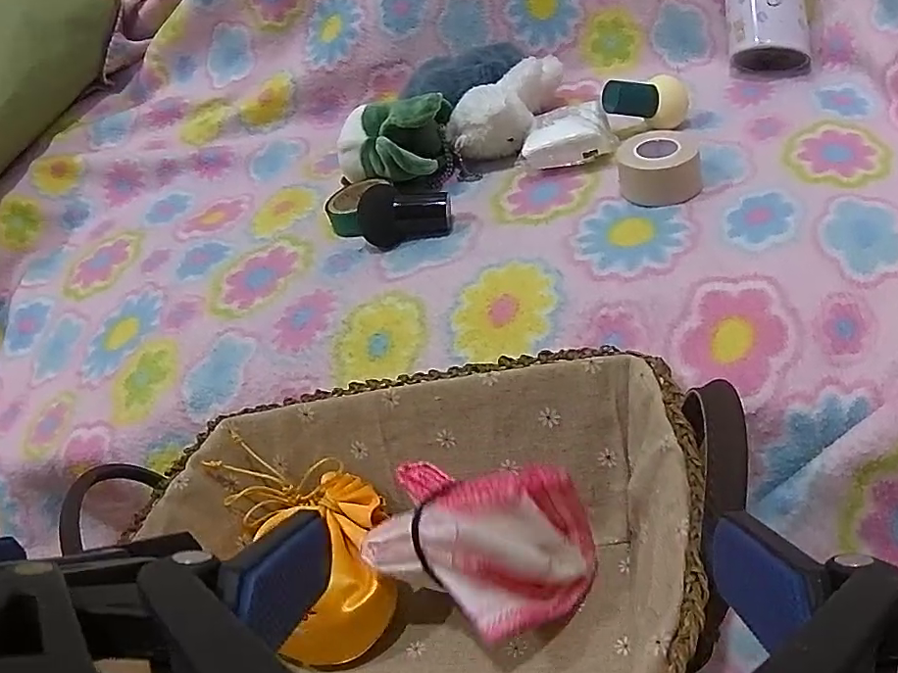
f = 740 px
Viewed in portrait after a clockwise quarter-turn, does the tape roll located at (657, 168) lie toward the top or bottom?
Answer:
bottom
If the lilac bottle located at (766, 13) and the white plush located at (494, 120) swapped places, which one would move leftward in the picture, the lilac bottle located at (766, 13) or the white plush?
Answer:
the lilac bottle
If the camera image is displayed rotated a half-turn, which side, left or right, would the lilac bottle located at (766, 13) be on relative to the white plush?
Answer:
left
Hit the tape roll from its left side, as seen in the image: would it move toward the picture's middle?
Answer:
no
